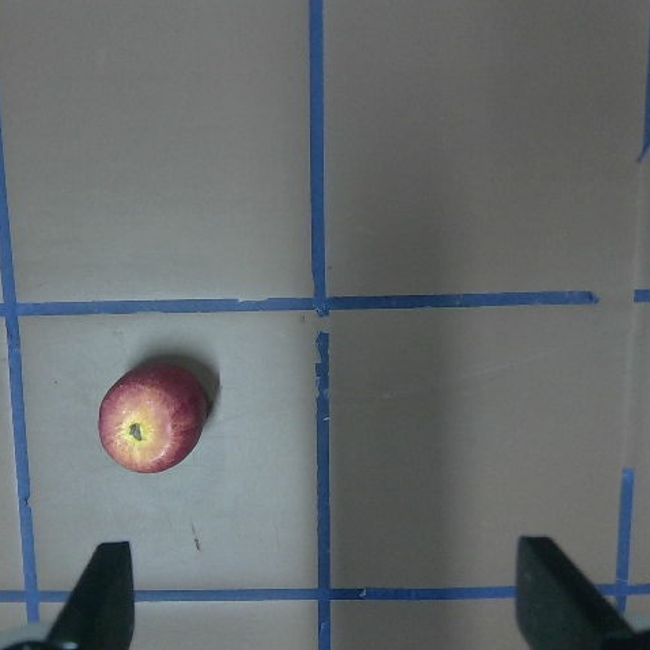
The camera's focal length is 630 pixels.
remaining gripper advance to the red apple: 27 cm.
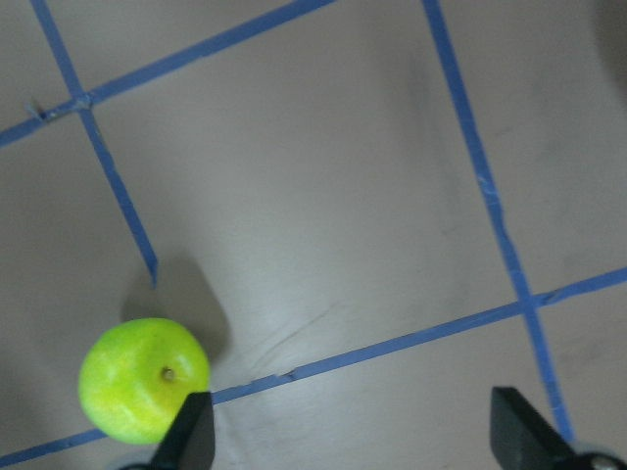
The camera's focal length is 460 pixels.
remaining gripper advance to the green apple at (143,380): 12 cm.
